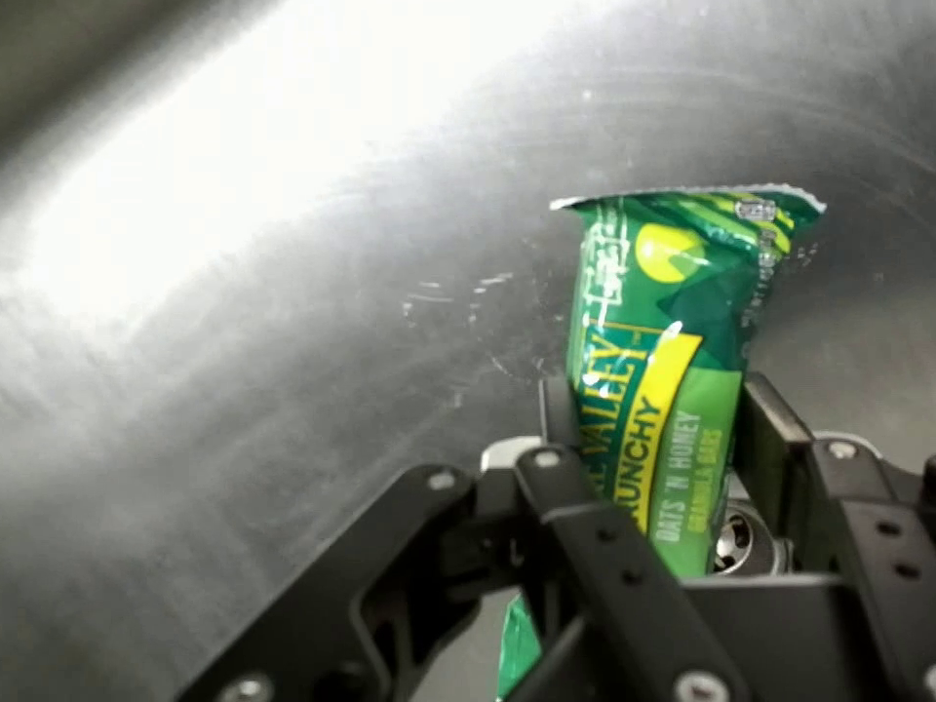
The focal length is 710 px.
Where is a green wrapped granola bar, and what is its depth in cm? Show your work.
Position in the image: (662, 292)
Edge pixels: (687, 190), (717, 537)
Size in the image = sqrt((717 - 687)**2 + (537 - 190)**2) = 348 px
True size ~ 7.6 cm
Depth = focal length * true size / size in the image = 710 * 7.6 / 348 = 15.5 cm
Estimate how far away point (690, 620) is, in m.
0.078
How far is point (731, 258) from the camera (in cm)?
14.6
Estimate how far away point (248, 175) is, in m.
0.210
